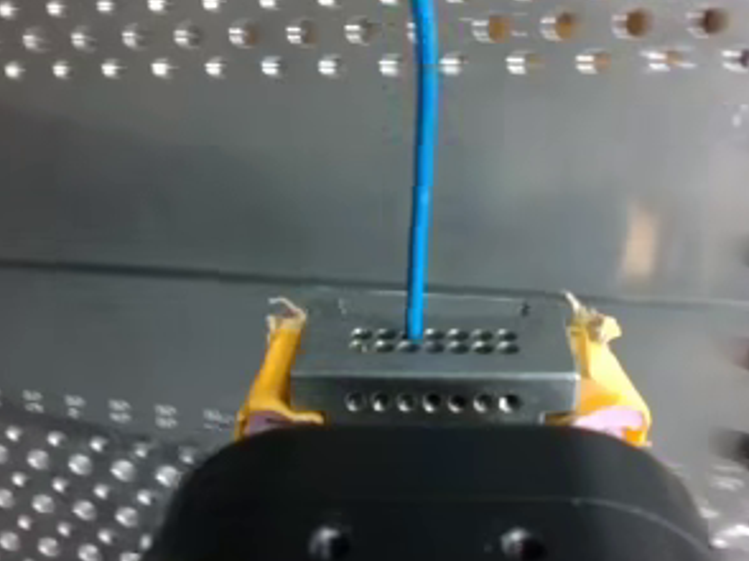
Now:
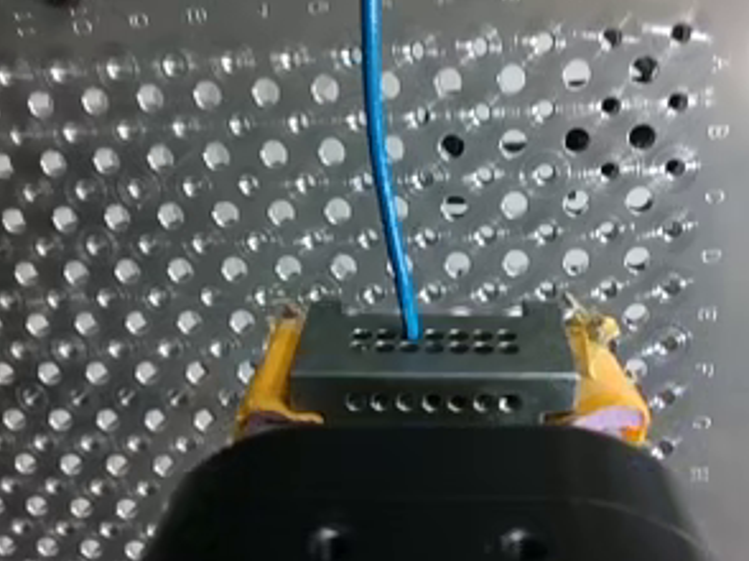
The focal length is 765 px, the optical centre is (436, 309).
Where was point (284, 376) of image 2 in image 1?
on the gripper
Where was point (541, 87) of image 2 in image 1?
out of view
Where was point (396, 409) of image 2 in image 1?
moved
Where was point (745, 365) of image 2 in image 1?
out of view
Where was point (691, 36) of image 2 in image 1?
out of view
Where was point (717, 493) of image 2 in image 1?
out of view
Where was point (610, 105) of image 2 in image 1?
out of view
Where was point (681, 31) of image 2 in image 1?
out of view
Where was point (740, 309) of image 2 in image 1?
out of view
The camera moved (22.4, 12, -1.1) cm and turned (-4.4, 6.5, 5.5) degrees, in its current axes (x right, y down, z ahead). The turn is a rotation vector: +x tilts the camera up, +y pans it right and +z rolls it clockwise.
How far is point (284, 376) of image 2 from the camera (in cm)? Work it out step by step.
In image 1: it moves with the camera, so can't triangulate
Depth ~ 11.6 cm
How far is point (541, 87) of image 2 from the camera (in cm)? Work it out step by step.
In image 1: out of view, so can't triangulate
Depth ~ 25.5 cm
